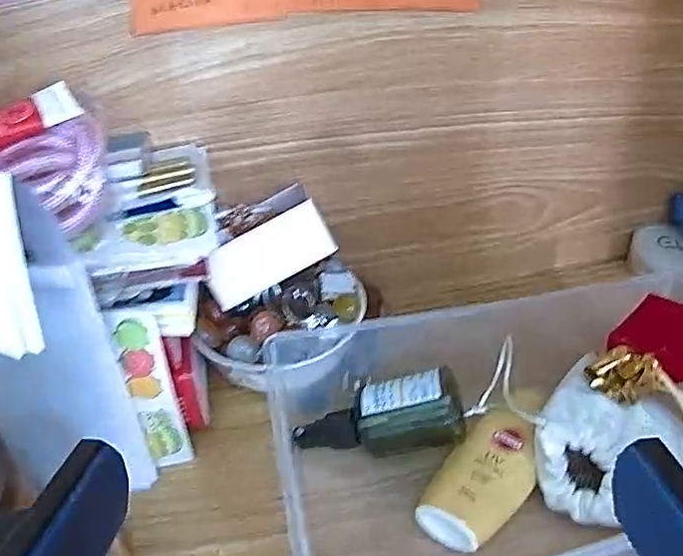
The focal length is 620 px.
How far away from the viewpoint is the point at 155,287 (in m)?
0.305

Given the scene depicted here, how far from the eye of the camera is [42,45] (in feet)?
0.997

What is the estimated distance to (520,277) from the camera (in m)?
0.473

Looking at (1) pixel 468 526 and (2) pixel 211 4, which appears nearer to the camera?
(1) pixel 468 526

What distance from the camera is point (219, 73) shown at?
0.342m

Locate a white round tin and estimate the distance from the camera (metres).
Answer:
(667, 253), 0.445 metres

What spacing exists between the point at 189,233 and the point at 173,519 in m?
0.155

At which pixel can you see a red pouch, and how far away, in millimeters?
(676, 332), 304 millimeters

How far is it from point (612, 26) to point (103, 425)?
1.342 ft

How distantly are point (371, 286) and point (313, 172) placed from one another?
99 mm

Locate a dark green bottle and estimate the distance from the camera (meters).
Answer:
[408, 425], 0.307 meters

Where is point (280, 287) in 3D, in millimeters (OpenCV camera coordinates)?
(-35, 6, 352)

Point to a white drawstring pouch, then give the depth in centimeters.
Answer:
(590, 446), 27.0 centimeters

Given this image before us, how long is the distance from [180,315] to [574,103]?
302 millimetres

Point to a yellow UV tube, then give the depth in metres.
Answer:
(477,477), 0.289 metres

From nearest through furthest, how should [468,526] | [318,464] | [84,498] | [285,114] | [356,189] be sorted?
[84,498], [468,526], [318,464], [285,114], [356,189]

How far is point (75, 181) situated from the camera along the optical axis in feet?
0.873

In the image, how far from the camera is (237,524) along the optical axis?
305 millimetres

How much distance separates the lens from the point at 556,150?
0.419m

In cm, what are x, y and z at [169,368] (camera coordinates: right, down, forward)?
(-9.0, 4.7, 30.9)

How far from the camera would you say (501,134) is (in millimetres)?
404

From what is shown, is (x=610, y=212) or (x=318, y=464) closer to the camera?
(x=318, y=464)
